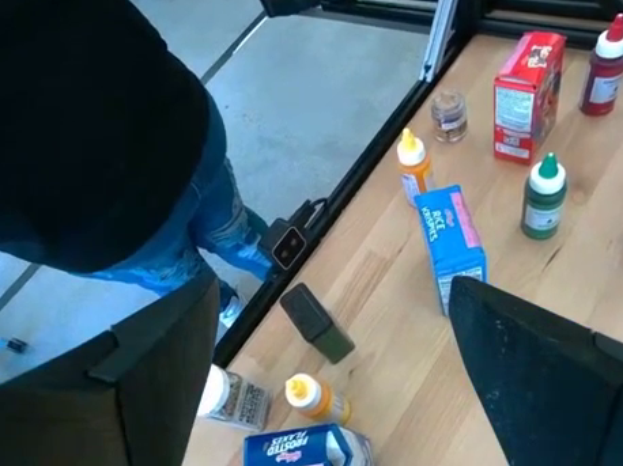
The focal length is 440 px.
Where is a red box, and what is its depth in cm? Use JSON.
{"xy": [531, 74], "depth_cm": 41.6}
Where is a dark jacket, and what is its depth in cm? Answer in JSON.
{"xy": [37, 163], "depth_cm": 50.1}
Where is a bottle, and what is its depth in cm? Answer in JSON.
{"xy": [546, 189], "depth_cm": 38.9}
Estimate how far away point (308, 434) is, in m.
0.32
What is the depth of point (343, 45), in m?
2.12
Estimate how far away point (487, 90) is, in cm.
58.4
